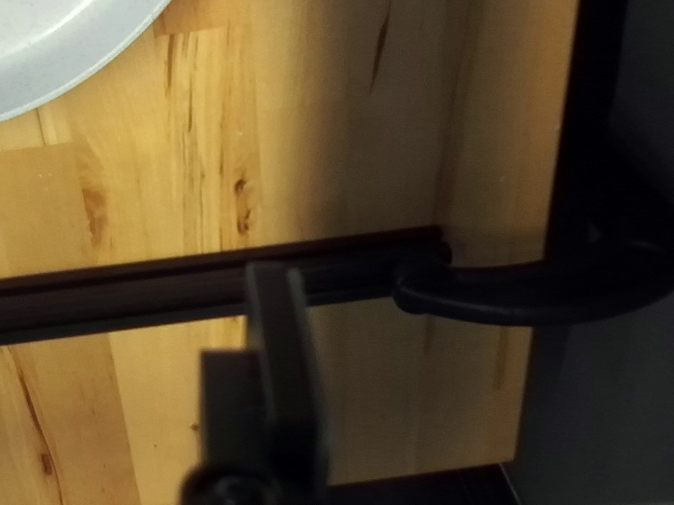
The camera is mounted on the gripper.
Input: how far behind point x=255, y=95, depth-wise, is point x=403, y=334? A rough figure will do.
Output: 81 mm
Input: how far behind point x=506, y=67, depth-wise, is point x=109, y=495? A rough figure will do.
Output: 84 mm
Input: does point x=148, y=240 exceed 900 mm in distance from the camera
(Y/N)
Output: N
